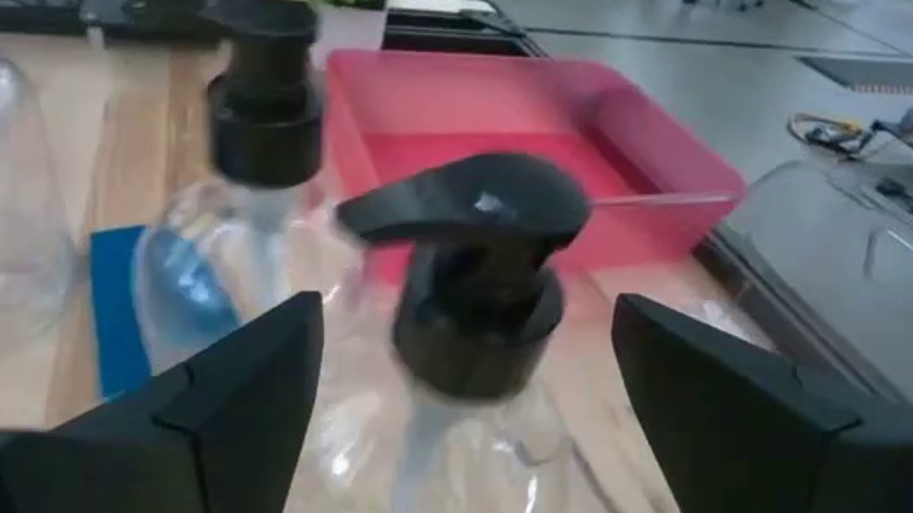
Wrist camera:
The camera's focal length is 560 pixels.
remaining stroke from the fingertips to the bottle @ column 229, row 252: 4.8 centimetres.
lateral correction for the bottle @ column 229, row 252: Left.
the black pump cap @ column 491, row 210 offset from fingertips: Right 0.1 centimetres, up 2.6 centimetres, back 1.3 centimetres.
